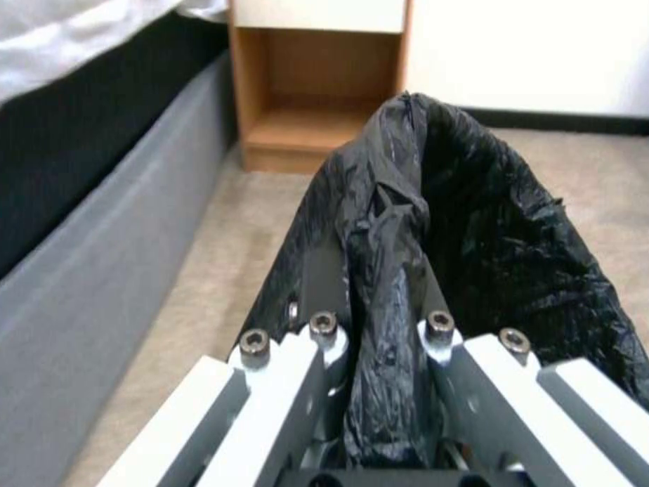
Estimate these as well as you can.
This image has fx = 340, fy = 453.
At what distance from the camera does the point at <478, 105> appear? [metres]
approx. 1.091 m
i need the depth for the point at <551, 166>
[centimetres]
approx. 95.7 cm
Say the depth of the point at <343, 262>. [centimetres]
approx. 11.5 cm
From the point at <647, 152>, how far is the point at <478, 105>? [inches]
approx. 19.9 in
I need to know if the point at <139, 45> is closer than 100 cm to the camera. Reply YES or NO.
YES
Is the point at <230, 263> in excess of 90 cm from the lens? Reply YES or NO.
NO
